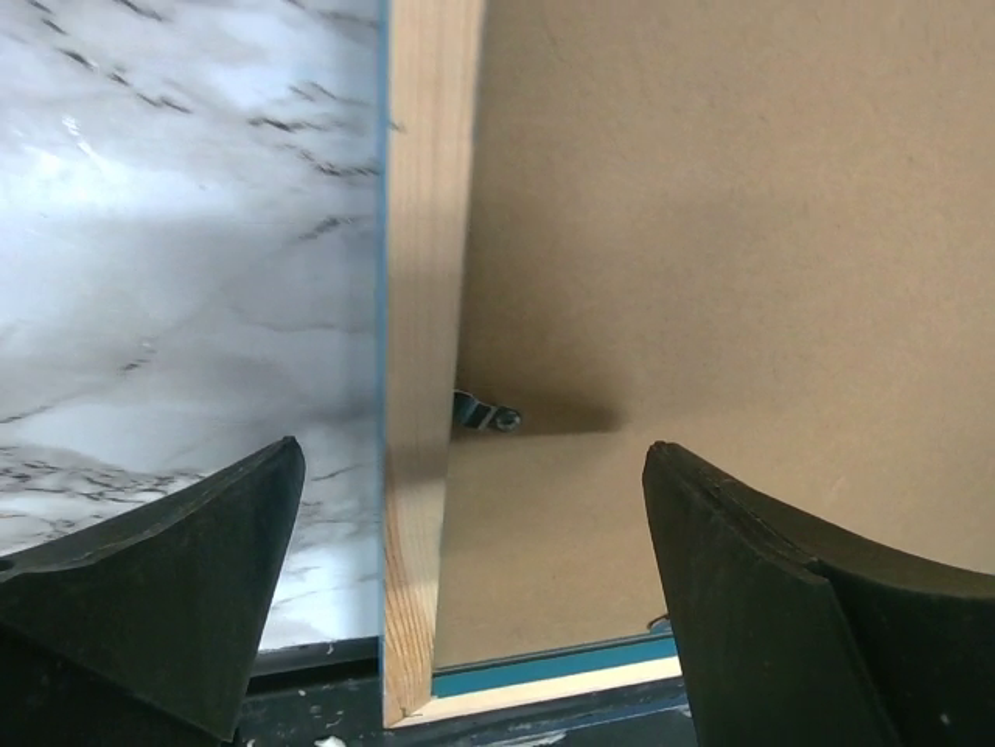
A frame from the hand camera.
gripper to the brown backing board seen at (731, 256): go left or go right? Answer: Right, as far as I can tell.
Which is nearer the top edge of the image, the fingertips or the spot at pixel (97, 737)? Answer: The fingertips are closer to the top edge than the spot at pixel (97, 737).
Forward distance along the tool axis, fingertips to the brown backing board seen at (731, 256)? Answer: 35 millimeters in the pointing direction.
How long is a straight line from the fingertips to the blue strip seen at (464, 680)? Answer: Around 105 millimeters, I'd say.
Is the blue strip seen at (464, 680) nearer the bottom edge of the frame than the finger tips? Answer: Yes.
